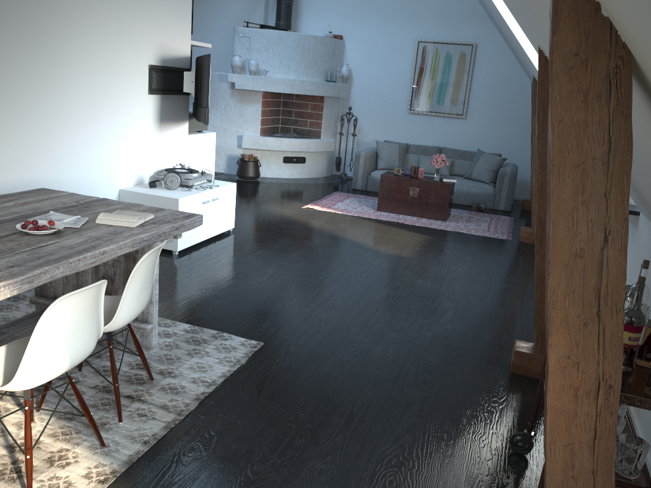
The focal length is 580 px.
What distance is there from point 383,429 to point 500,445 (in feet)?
1.80

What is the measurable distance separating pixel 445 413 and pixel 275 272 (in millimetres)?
2254

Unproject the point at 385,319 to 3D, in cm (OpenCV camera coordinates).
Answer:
(42, 53, 412)

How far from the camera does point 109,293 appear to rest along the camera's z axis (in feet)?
11.0

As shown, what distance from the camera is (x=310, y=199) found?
8.08 m

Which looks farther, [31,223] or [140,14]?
[140,14]

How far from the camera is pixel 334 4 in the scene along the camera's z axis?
391 inches

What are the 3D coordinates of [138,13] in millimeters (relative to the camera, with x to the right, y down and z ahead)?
(-1606, -1975, 4981)

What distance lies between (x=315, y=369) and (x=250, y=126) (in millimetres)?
6788

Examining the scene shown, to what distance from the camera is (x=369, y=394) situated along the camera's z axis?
3084mm

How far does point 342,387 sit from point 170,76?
3737 mm

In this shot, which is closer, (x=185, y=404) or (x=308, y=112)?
(x=185, y=404)

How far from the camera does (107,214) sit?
9.69ft

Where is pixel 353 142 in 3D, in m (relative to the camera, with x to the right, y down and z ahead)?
(0.48, -1.73, 9.97)

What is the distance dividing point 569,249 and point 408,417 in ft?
6.16

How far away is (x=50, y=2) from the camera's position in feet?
13.4

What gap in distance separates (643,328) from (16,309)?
349cm

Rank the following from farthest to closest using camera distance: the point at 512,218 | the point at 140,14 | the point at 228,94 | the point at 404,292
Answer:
the point at 228,94
the point at 512,218
the point at 140,14
the point at 404,292

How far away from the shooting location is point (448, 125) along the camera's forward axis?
9786mm

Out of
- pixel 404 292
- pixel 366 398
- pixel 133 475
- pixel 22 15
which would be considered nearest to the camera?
pixel 133 475

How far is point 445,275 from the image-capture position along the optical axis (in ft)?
17.2

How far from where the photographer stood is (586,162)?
3.91 ft

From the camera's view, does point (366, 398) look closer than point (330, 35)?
Yes
